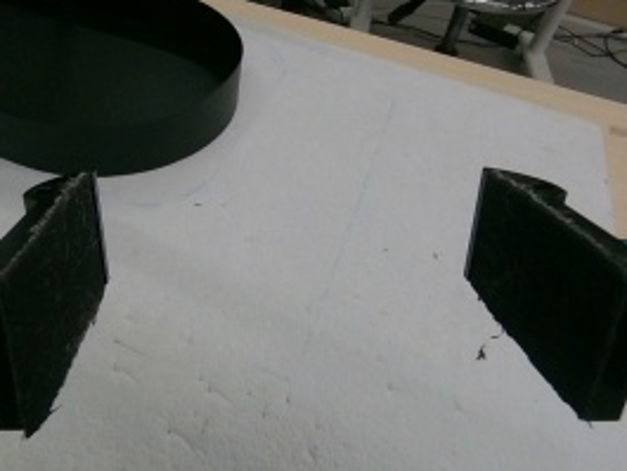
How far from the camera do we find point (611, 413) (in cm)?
8.5

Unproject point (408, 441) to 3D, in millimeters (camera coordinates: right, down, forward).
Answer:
(31, 68, 177)

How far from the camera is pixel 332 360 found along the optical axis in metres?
0.19

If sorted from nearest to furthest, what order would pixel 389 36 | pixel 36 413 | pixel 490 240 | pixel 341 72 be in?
pixel 36 413
pixel 490 240
pixel 341 72
pixel 389 36

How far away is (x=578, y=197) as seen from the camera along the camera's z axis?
28.7 centimetres

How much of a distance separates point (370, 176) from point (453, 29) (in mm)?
990

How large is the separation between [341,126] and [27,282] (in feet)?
0.80

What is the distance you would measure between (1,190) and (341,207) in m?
0.16

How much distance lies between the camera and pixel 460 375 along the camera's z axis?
19.9 cm

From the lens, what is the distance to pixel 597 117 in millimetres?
383

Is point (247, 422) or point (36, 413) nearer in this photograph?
point (36, 413)

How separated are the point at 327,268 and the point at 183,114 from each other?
0.322 feet

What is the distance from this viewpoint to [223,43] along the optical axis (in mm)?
309

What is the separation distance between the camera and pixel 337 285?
217 millimetres

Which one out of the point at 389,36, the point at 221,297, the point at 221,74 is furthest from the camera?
the point at 389,36

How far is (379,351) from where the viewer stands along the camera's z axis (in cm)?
19.9

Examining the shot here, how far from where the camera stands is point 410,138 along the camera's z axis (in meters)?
0.30

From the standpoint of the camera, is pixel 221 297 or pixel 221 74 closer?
pixel 221 297

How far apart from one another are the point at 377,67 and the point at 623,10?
2344mm

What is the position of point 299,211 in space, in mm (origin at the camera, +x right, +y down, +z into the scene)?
(-7, -11, 244)

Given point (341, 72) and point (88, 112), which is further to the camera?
point (341, 72)

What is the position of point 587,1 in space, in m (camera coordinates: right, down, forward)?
(1.104, -0.956, 2.232)

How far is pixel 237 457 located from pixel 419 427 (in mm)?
63
